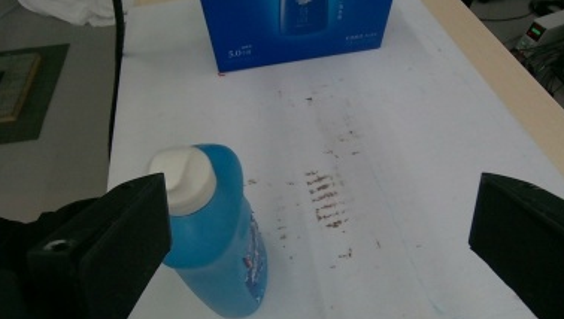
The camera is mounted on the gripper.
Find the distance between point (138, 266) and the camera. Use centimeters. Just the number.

7.5

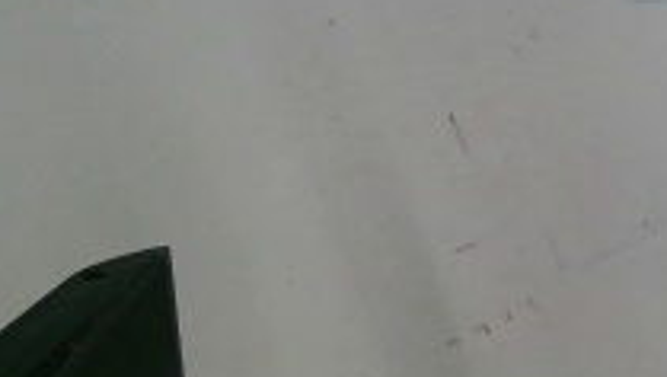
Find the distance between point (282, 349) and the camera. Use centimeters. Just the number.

22.4

